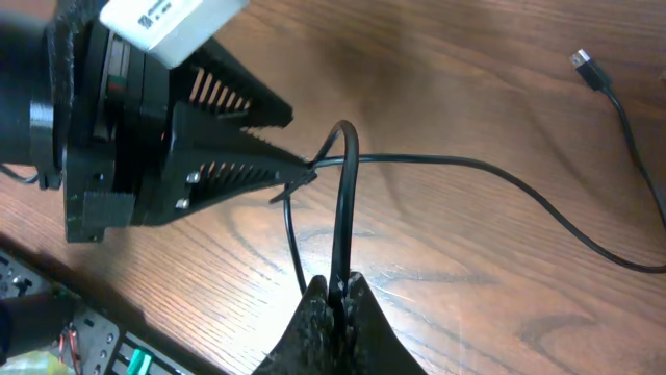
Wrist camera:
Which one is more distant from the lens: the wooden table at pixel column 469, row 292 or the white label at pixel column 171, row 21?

the wooden table

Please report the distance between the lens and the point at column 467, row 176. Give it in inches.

12.9 inches

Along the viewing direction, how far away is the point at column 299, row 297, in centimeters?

35.6 centimeters

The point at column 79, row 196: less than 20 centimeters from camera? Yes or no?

yes

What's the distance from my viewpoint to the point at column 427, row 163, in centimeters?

33.9 centimeters

